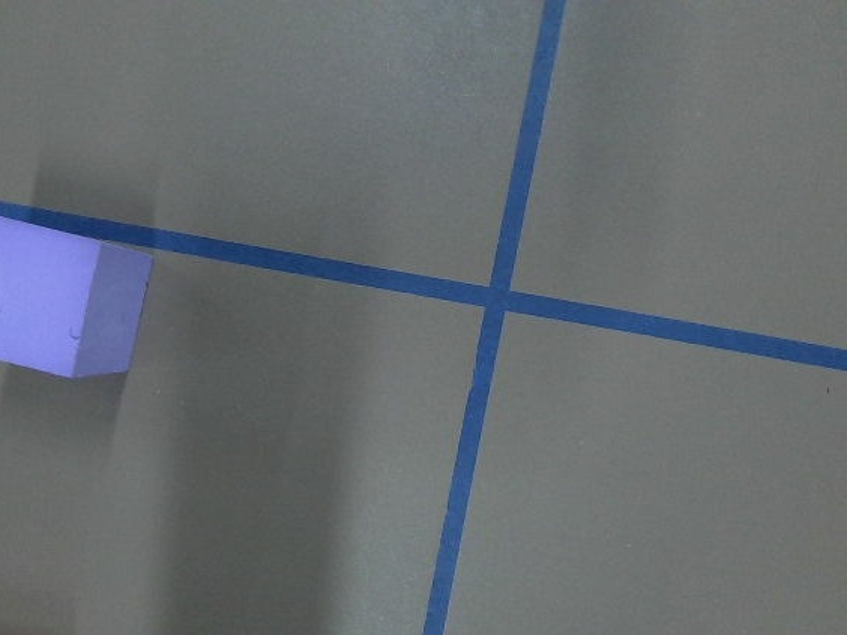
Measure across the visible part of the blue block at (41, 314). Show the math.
Real span: about 5.9 cm
Edge pixels: (29, 366), (61, 233)
Span in the image = sqrt((61 - 29)^2 + (366 - 233)^2) = 137 px
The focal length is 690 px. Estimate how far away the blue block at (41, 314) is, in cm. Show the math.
Depth = focal length * real span / span in the image = 690 * 5.9 / 137 = 29.7 cm
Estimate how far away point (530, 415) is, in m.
0.34
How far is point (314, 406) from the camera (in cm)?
35.0
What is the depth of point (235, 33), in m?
0.35
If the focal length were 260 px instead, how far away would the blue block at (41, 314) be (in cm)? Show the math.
Depth = focal length * real span / span in the image = 260 * 5.9 / 137 = 11.2 cm
